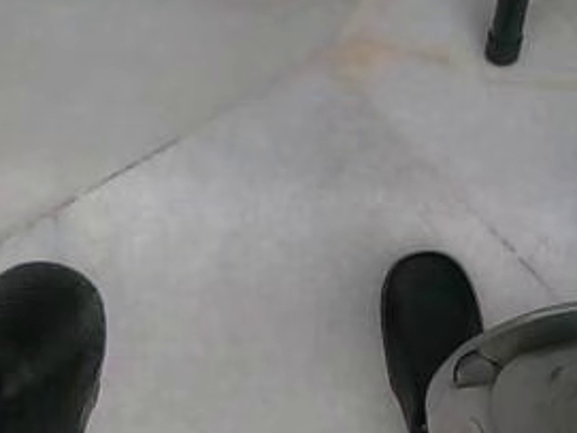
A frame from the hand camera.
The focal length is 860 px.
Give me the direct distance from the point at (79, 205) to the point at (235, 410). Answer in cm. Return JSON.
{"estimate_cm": 18.3}

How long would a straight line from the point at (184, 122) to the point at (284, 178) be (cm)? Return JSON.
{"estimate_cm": 8.1}

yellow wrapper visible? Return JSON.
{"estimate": false}

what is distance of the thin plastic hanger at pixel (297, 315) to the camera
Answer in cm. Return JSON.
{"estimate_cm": null}

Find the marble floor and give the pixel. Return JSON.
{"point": [167, 39]}

